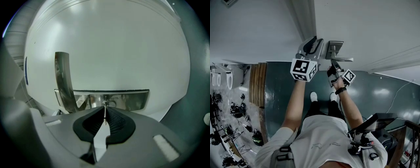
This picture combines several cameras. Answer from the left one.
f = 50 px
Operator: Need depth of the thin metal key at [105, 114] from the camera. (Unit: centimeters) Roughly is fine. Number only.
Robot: 10
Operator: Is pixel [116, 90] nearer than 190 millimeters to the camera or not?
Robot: Yes
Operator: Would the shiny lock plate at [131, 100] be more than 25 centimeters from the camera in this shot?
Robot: No
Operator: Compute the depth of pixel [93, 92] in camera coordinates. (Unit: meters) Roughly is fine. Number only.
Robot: 0.13
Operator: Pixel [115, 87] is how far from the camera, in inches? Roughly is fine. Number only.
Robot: 5
